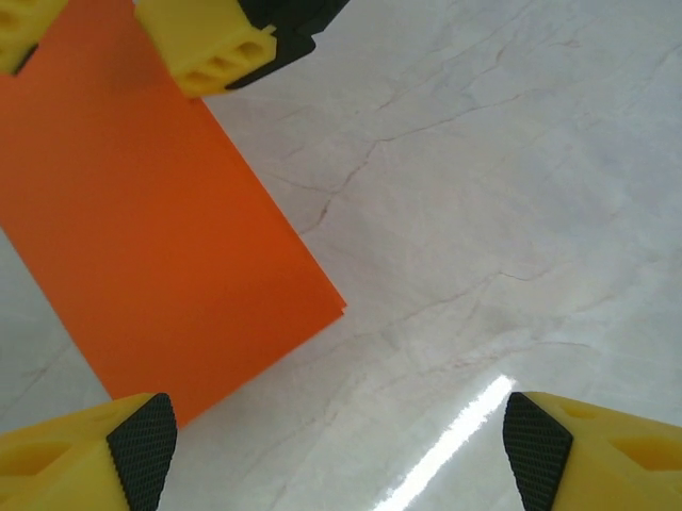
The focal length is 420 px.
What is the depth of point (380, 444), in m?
0.172
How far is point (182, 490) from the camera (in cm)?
15.4
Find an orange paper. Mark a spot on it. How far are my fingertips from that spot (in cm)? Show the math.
Where the fingertips would meet: at (338, 415), depth: about 9.3 cm
Orange paper: at (176, 274), depth: about 17.1 cm
Ahead = object depth - fingertip depth = 17.1 - 9.3 = 7.8 cm
Right of the fingertips: about -6.6 cm
Down from the fingertips: about -2.8 cm
Straight-line distance = sqrt(ahead^2 + right^2 + down^2) = sqrt(7.8^2 + (-6.6)^2 + (-2.8)^2) = 10.6 cm
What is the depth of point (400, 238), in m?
0.194
